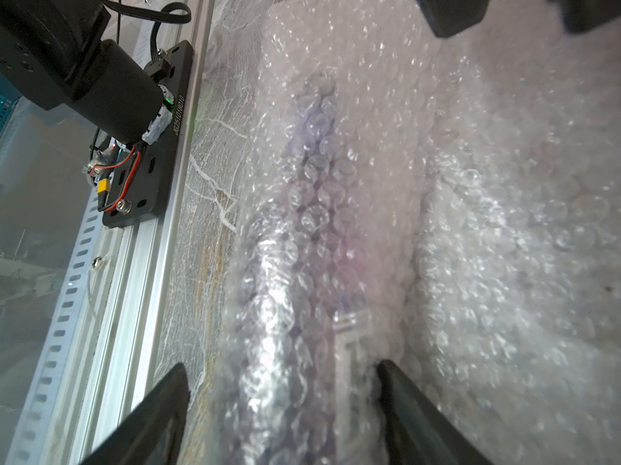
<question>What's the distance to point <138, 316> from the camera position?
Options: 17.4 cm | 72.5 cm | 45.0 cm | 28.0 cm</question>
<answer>17.4 cm</answer>
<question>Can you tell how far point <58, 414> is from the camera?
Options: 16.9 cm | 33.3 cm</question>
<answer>16.9 cm</answer>
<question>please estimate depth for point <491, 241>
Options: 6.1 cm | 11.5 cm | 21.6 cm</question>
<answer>11.5 cm</answer>
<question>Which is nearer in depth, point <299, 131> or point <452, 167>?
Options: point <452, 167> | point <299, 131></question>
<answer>point <299, 131></answer>
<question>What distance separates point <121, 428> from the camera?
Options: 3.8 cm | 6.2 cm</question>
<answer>6.2 cm</answer>
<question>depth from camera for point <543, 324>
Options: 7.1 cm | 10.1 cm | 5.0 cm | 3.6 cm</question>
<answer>10.1 cm</answer>
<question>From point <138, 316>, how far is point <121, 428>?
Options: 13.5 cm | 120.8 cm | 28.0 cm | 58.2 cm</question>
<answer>13.5 cm</answer>
